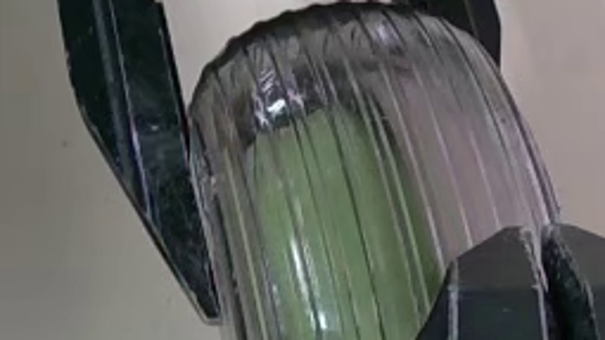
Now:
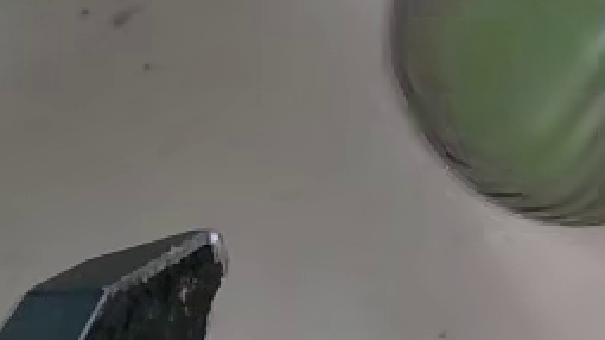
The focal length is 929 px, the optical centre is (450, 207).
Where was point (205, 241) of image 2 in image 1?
on the gripper
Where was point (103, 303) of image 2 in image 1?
on the gripper
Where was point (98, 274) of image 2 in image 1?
on the gripper
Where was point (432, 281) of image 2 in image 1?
out of view
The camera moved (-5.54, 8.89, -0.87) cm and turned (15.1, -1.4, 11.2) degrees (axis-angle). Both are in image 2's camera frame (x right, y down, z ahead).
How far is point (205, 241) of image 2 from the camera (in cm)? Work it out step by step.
In image 1: it moves with the camera, so can't triangulate
Depth by eye ~ 9.8 cm
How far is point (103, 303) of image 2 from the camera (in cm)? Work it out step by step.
In image 1: it moves with the camera, so can't triangulate
Depth by eye ~ 7.2 cm
